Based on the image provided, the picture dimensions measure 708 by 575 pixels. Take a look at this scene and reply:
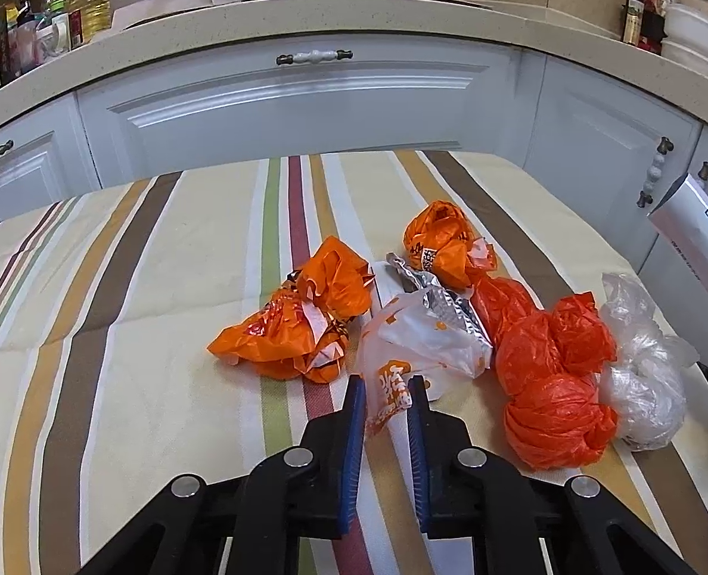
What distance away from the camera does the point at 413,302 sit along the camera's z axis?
14.3 centimetres

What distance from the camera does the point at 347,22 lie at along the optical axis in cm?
45.4

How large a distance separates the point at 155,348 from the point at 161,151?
0.470m

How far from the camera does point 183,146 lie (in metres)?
0.522

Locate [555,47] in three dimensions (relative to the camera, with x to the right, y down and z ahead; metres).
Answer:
(0.342, -0.429, 0.473)

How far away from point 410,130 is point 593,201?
357mm

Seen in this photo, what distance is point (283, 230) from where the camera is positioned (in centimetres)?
25.7

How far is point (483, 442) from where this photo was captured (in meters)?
0.138

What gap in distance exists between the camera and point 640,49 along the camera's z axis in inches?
12.37

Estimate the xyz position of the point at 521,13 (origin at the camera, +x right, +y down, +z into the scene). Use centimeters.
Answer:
(37.4, -65.7, 62.2)

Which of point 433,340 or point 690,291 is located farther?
point 690,291

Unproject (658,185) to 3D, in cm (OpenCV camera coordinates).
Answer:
(43.7, -15.6, 38.3)

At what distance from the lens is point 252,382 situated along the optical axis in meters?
0.164

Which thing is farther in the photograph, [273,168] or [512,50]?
[512,50]

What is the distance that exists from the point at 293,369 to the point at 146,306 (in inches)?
4.53

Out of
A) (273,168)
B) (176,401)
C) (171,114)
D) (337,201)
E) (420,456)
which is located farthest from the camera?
(171,114)

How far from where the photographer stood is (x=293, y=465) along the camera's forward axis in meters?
0.075

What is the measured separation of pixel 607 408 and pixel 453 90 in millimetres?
646

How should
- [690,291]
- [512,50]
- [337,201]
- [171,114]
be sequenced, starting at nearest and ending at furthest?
1. [337,201]
2. [690,291]
3. [171,114]
4. [512,50]

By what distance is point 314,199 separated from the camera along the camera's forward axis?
29.0cm

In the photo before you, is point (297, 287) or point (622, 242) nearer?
point (297, 287)

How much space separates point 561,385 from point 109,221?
36.0cm

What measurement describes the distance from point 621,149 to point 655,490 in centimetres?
53.8
